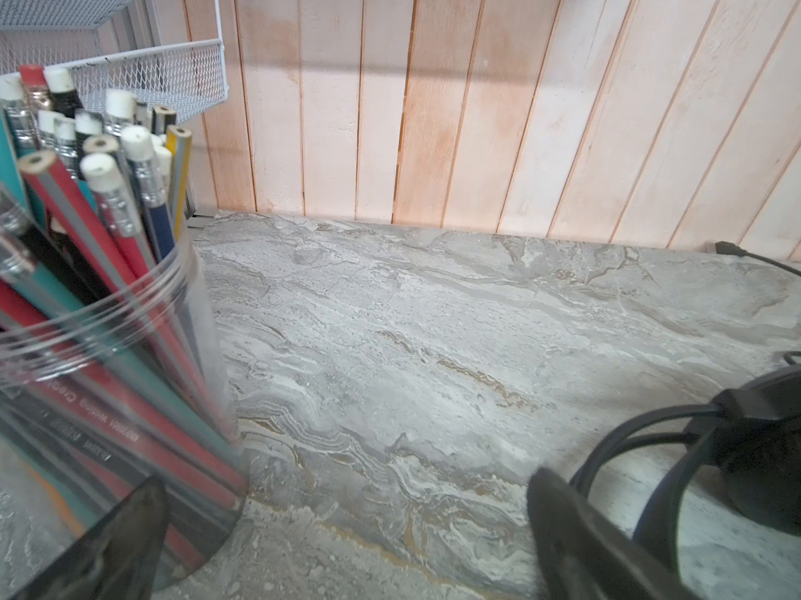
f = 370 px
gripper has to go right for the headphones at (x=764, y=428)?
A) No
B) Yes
B
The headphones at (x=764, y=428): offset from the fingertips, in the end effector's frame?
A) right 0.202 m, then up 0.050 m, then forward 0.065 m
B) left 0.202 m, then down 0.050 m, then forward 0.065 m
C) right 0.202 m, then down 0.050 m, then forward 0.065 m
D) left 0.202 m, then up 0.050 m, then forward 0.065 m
C
